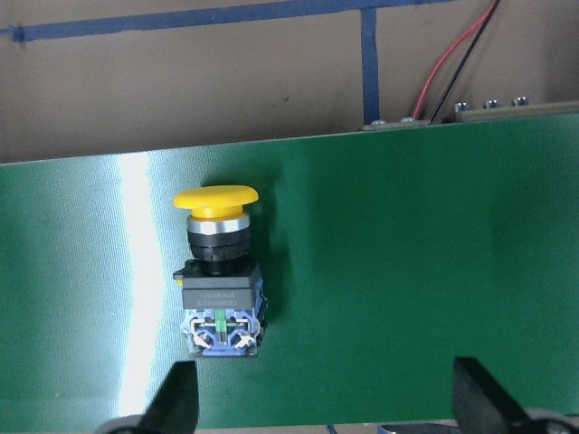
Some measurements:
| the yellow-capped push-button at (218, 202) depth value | 7 inches. |
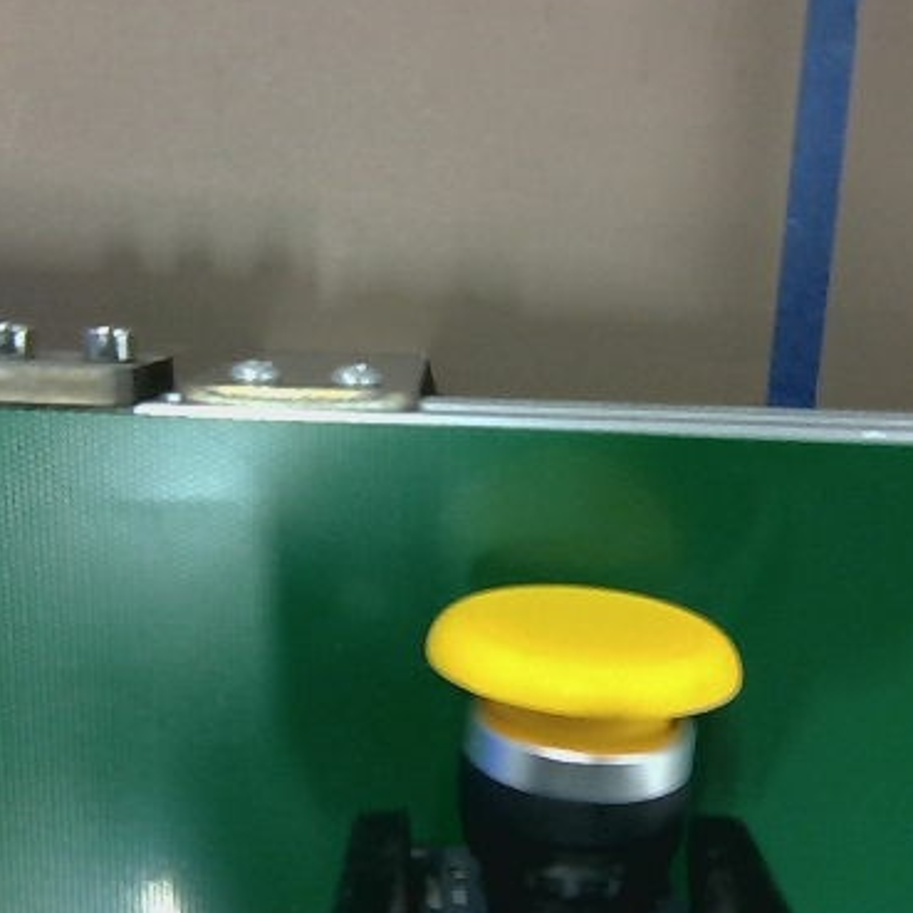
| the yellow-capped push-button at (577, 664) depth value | 6 inches. |
